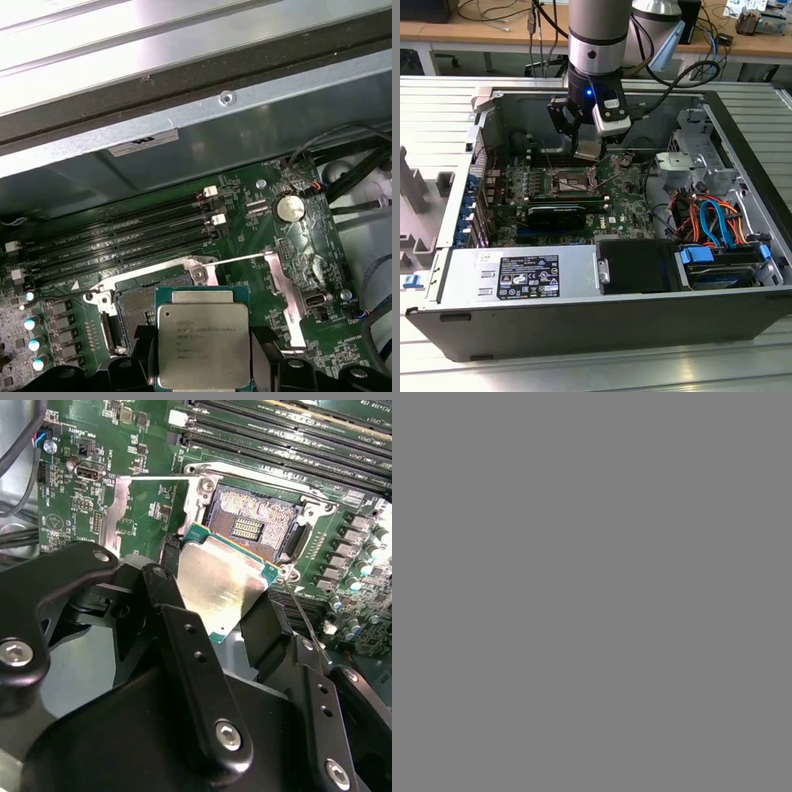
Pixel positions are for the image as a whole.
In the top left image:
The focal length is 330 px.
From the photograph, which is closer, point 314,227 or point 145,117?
point 145,117

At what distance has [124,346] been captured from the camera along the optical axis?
22.7cm

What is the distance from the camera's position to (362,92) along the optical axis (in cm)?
13.5

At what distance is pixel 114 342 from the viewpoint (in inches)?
9.02

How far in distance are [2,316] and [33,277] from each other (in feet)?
0.134

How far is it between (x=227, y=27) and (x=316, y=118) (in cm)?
17.0

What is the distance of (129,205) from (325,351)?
0.177 m

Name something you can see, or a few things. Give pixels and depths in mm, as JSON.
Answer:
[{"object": "thin silver metal cpu cover", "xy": [293, 314], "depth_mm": 189}]

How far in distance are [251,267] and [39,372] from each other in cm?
17.2

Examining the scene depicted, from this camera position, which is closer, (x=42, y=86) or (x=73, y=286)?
(x=73, y=286)

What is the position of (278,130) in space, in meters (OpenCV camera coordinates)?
(0.042, -0.034, 0.168)

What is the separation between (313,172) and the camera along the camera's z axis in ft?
0.816

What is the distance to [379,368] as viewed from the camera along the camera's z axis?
0.227 metres

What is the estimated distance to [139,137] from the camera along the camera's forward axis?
9.8 centimetres

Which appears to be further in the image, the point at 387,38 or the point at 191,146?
the point at 191,146

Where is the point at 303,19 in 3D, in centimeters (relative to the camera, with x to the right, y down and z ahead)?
(9.4, -15.5, 28.9)

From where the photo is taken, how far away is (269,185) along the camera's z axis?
0.248 metres

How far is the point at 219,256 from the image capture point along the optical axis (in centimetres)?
24.0
